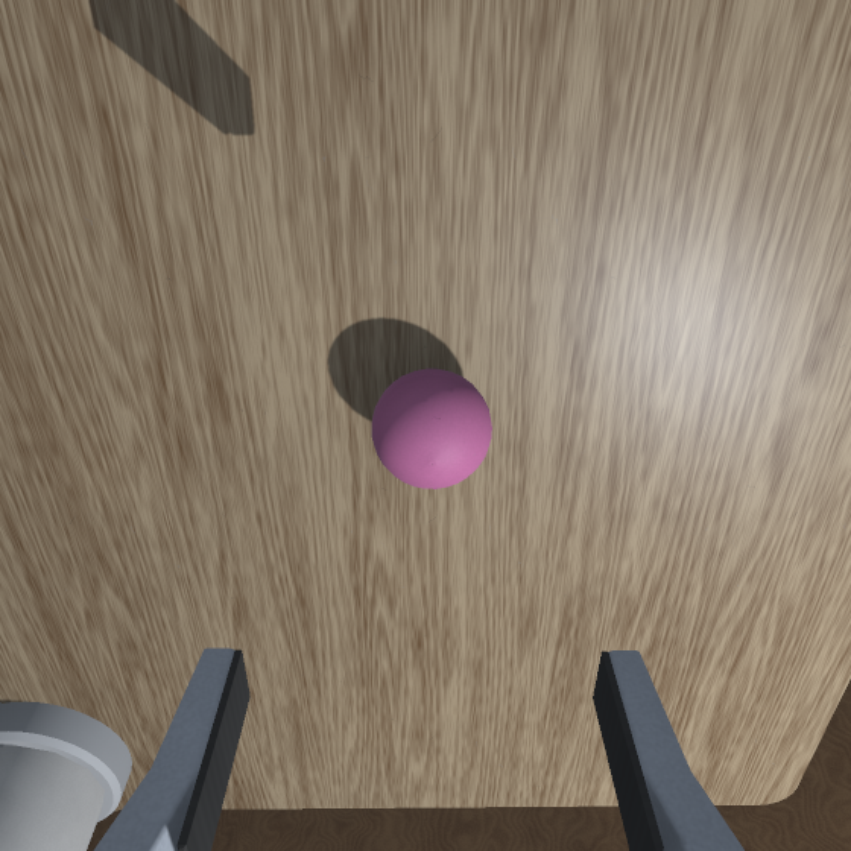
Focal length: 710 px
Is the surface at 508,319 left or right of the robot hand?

right

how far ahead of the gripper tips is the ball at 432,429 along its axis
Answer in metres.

~0.104 metres

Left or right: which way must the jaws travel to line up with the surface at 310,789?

left

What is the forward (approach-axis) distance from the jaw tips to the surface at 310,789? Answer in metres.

~0.151 metres

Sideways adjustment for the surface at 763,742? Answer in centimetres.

18.7 centimetres to the right

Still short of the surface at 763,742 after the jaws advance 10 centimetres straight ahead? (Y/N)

Y

